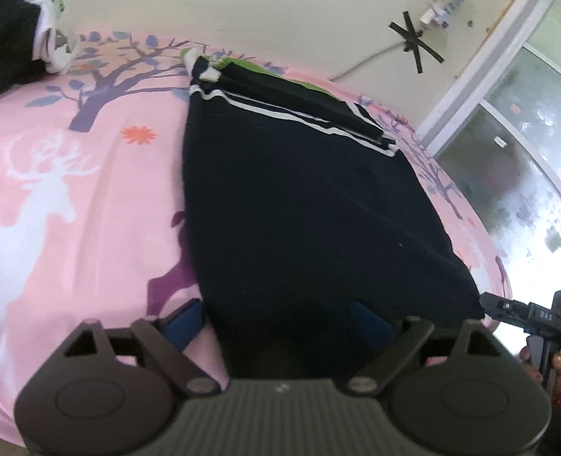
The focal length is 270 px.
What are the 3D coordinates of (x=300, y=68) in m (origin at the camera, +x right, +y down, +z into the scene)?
(0.047, -0.389, 0.582)

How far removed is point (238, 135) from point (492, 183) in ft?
2.451

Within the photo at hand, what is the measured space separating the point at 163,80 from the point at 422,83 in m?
0.734

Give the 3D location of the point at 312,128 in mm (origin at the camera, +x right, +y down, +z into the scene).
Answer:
(46, -142, 371)

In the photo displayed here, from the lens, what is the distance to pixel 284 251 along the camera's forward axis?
0.201 m

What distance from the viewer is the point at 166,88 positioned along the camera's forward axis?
299mm

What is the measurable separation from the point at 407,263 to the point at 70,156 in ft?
1.055

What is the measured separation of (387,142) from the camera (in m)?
0.461

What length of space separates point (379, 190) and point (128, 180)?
0.958 feet

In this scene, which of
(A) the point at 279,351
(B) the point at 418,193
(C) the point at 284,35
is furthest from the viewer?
(C) the point at 284,35

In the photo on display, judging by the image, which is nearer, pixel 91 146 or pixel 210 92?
pixel 91 146

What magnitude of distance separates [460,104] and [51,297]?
100.6 cm

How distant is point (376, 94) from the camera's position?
683 mm

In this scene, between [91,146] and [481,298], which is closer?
[91,146]

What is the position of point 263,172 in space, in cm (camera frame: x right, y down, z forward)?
(-1.6, -5.3, 25.5)

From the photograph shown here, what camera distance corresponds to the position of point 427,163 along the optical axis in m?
0.616

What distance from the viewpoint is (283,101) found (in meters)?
0.379

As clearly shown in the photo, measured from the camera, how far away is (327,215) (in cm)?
24.8

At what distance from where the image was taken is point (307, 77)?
596 millimetres

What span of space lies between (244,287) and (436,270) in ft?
0.676

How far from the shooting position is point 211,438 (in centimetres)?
4.0

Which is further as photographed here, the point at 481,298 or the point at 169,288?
the point at 481,298

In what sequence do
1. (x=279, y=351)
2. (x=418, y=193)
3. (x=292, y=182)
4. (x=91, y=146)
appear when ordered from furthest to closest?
1. (x=418, y=193)
2. (x=292, y=182)
3. (x=91, y=146)
4. (x=279, y=351)
